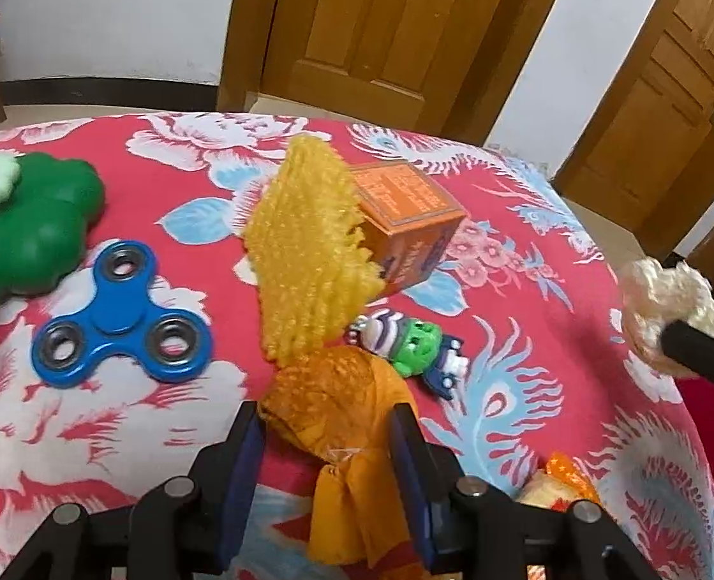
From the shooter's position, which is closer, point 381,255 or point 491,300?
point 381,255

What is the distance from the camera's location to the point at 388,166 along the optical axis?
0.567ft

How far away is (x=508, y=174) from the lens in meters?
0.32

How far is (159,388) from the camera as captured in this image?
0.12 metres

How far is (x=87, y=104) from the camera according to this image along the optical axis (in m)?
1.17

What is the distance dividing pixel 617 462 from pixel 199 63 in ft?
4.87

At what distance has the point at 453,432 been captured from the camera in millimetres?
145

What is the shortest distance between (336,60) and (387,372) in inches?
61.40

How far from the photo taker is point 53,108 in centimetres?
111.9

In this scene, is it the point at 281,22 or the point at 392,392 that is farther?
the point at 281,22

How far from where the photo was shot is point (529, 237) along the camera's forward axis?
0.26m

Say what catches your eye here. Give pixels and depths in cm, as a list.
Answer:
- blue spinner (123, 318): 12.6 cm
- orange box (410, 223): 14.9 cm
- orange wrapper (337, 401): 11.5 cm
- yellow bumpy sheet (305, 254): 12.9 cm
- green toy (24, 229): 11.8 cm

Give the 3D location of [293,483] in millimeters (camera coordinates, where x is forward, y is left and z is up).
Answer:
(117, 20, -63)

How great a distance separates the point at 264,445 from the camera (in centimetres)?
11.2

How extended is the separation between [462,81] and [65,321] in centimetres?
159.7

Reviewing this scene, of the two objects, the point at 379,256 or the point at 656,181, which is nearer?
the point at 379,256

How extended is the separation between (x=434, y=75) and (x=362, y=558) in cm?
160.1

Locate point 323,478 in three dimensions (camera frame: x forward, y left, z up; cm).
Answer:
(10.9, 1.0, -5.7)
